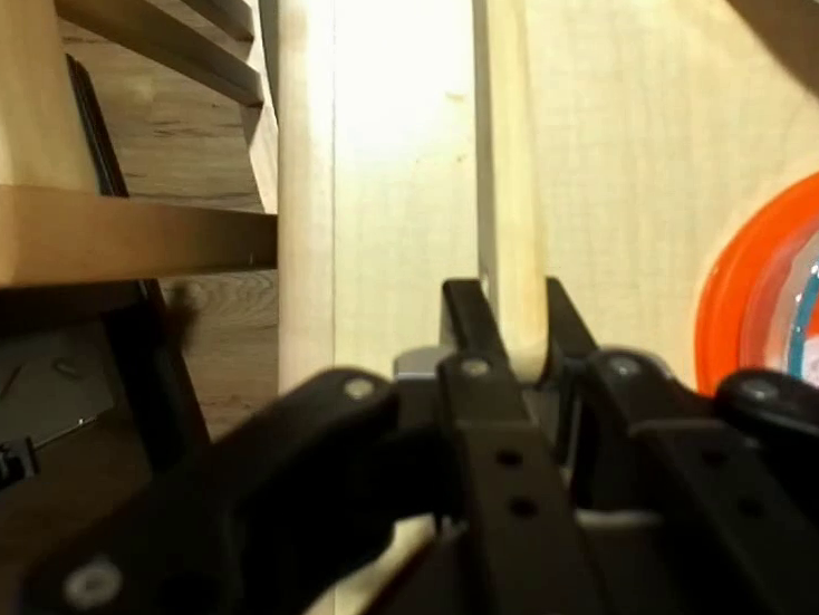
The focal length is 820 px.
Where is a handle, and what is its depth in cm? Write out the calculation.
Pixel: (516, 118)
Edge pixels: (475, 111), (532, 106)
Size in the image = √((532 - 475)² + (111 - 106)²) = 57 px
True size ≈ 1.2 cm
Distance from the camera = focal length · true size / size in the image = 820 · 1.2 / 57 = 17.3 cm
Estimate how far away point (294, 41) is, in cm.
35.8
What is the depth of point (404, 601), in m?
0.084
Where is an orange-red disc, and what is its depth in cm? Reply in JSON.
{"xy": [802, 200], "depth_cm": 33.7}
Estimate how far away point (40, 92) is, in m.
0.276
